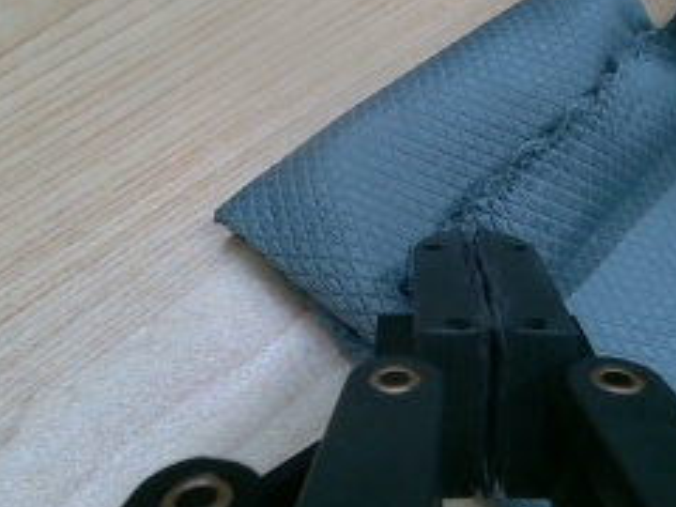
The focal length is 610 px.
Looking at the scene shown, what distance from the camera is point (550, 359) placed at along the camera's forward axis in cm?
7.3

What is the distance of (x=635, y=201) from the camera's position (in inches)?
4.70

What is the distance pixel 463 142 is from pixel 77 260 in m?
0.08

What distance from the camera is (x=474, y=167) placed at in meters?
0.11

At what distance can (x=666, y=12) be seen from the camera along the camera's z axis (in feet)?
0.55

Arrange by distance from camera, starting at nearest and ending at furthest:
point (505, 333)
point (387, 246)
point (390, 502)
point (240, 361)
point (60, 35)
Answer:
point (390, 502) < point (505, 333) < point (387, 246) < point (240, 361) < point (60, 35)

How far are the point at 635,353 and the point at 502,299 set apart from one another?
37 mm

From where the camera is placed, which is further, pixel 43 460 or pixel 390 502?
pixel 43 460

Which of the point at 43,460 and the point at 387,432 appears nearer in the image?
the point at 387,432

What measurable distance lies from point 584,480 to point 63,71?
14.8 cm

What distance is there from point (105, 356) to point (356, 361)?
4.8cm

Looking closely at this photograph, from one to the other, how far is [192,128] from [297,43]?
0.04 m

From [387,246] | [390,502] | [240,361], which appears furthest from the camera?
[240,361]

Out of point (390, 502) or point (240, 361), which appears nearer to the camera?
point (390, 502)

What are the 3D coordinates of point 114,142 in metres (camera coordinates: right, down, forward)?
(-0.051, -0.025, 0.146)

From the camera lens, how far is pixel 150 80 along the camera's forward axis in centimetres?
15.5

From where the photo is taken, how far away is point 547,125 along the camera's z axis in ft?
0.38

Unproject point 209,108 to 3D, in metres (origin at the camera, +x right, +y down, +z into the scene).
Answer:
(-0.030, -0.035, 0.151)

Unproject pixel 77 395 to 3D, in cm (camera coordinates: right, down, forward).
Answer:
(-4.7, 2.6, 11.8)

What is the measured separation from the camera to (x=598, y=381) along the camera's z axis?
67 millimetres

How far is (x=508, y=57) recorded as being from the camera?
0.396 ft

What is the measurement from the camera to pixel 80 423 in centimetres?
11.5
